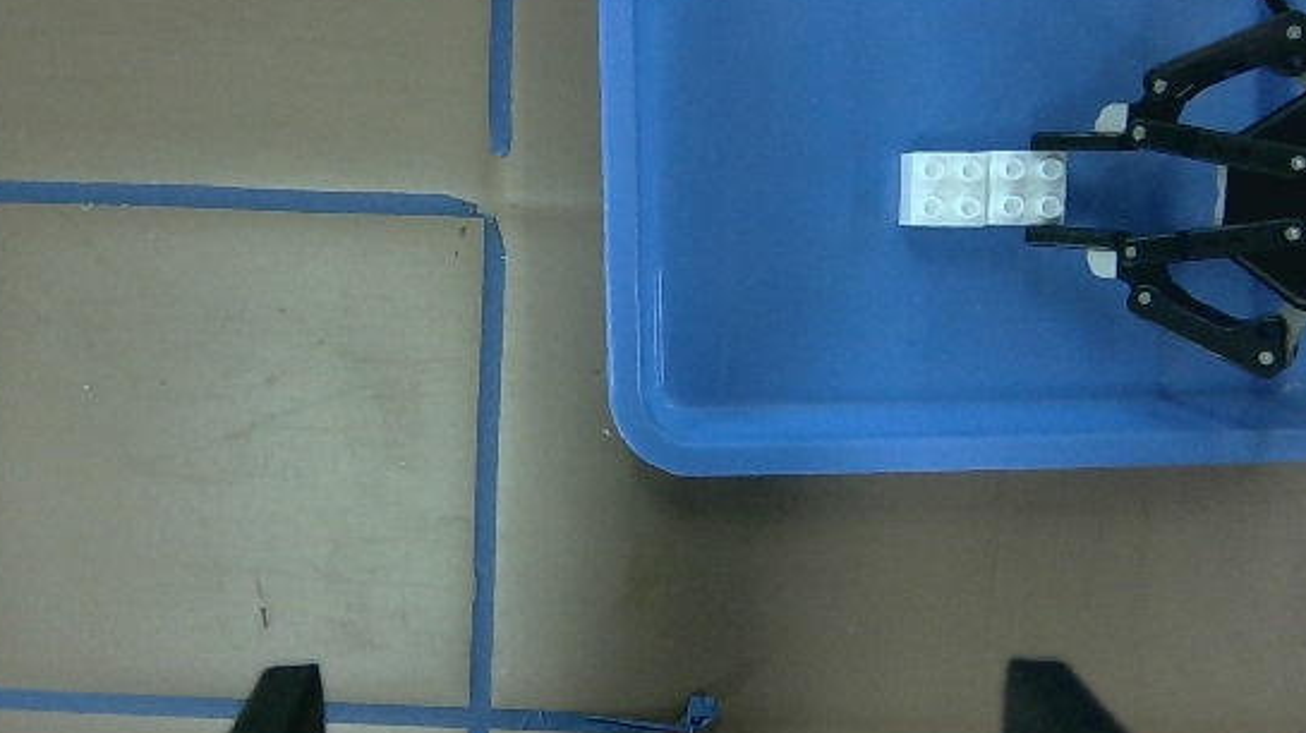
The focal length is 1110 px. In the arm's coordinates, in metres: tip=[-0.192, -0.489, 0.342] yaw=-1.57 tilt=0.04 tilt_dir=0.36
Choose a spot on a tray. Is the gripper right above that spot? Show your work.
Tray: pixel (825, 8)
Spot straight below the gripper: (624, 360)
Offset right in the picture ~ 0.091 m
Offset up in the picture ~ 0.152 m
Picture right, in the arm's axes = (cos(yaw), sin(yaw)) = (cos(-1.57), sin(-1.57)) = (0.001, -1.000)
Picture up, in the arm's axes = (-sin(yaw), cos(yaw)) = (1.000, 0.001)
Move = offset right * picture right + offset up * picture up = 0.091 * (0.001, -1.000) + 0.152 * (1.000, 0.001) = (0.152, -0.091) m
Target = tip + move = (-0.192, -0.489) + (0.152, -0.091) = (-0.040, -0.580) m
Length of the move = sqrt(0.152**2 + (-0.091)**2) = 0.177 m
Lined up (within 0.02 m)? 0.177 >= 0.02, so no
